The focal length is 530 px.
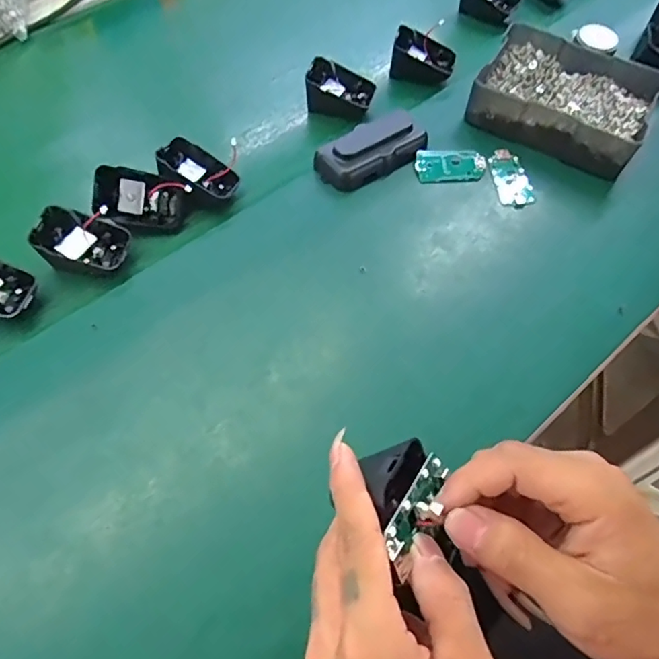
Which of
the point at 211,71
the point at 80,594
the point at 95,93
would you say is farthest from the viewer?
the point at 211,71

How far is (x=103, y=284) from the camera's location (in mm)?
439

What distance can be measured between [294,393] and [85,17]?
64.3 centimetres

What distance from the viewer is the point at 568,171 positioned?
19.89 inches

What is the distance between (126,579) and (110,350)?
160 millimetres

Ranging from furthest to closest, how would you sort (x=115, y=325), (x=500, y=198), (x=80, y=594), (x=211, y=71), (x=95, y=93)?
(x=211, y=71), (x=95, y=93), (x=500, y=198), (x=115, y=325), (x=80, y=594)

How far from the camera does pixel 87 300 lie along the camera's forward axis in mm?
430

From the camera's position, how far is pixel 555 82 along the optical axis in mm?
546

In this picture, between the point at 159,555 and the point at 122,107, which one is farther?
the point at 122,107

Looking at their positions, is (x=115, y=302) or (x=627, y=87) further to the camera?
(x=627, y=87)

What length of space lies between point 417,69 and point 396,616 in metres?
0.53

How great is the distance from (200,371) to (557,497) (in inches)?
10.18

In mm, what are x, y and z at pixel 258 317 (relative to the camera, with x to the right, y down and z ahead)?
(-56, -10, 418)

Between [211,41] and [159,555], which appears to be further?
[211,41]

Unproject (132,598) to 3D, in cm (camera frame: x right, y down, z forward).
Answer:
(-11.9, 16.2, 32.0)

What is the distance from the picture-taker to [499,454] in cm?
22.5

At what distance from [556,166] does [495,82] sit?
0.366 feet

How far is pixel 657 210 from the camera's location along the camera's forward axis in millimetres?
494

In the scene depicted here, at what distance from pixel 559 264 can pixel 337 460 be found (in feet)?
1.02

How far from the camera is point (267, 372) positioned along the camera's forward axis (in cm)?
39.3

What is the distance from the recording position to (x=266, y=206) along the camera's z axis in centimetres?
49.0

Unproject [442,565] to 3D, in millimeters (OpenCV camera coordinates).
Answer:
(48, 101, 226)

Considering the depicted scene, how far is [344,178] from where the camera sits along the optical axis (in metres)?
0.47
